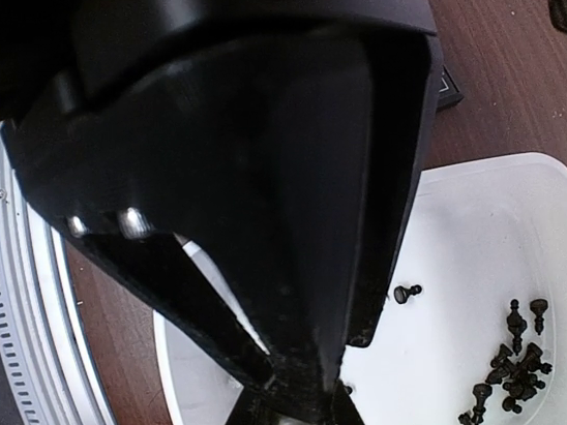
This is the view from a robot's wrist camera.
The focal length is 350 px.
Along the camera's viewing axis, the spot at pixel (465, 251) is 288 mm out.
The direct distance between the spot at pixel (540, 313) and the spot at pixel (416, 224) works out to 161 mm.
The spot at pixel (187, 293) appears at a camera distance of 68 mm.
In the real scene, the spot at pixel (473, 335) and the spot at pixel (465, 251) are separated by 79 mm, point to point.
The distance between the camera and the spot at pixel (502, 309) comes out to 280 mm.
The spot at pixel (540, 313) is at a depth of 267 mm.
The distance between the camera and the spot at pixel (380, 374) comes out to 275 mm.
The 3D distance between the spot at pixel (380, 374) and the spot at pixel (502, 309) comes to 133 mm.
